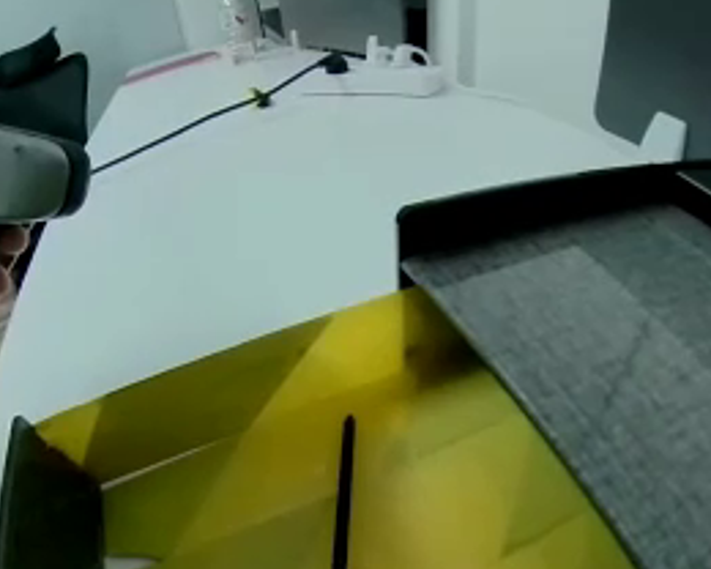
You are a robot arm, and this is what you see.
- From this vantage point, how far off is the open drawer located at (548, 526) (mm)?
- The open drawer located at (548, 526) sits about 118mm away.
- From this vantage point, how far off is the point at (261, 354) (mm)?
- The point at (261, 354) sits about 146mm away.
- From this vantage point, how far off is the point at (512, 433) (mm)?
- The point at (512, 433) sits about 151mm away.
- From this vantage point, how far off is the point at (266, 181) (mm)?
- The point at (266, 181) sits about 386mm away.
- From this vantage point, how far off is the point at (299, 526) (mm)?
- The point at (299, 526) sits about 126mm away.
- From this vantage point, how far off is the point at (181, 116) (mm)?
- The point at (181, 116) sits about 706mm away.
